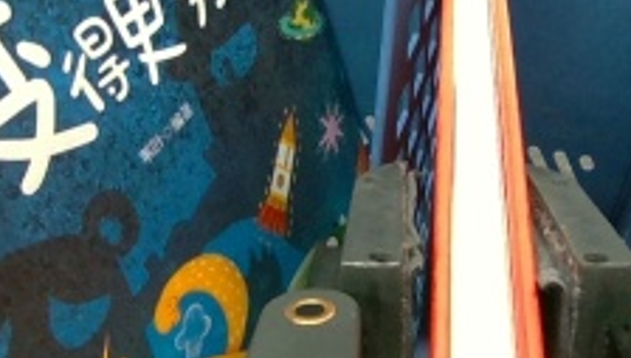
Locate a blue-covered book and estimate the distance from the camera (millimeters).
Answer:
(23, 162), 131 millimeters

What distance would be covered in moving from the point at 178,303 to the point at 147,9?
77 mm

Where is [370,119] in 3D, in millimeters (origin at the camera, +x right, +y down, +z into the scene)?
(25, -26, 264)

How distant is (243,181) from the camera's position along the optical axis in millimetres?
195

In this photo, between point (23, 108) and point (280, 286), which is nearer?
point (23, 108)

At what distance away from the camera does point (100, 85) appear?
0.146 metres

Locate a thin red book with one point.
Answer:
(485, 187)

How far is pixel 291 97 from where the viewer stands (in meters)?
0.217

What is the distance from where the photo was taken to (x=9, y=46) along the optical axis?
0.416 feet

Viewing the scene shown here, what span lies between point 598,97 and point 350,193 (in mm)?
107

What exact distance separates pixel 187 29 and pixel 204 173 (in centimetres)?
4.0

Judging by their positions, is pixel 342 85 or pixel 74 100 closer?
pixel 74 100

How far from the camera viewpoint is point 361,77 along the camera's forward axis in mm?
250

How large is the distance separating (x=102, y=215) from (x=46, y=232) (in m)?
0.015

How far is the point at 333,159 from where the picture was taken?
9.70 inches

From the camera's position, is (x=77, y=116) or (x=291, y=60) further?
(x=291, y=60)

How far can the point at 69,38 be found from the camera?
5.44 inches

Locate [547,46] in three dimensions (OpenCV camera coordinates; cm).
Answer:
(8.4, -4.8, 21.0)

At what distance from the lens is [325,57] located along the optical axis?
0.769ft
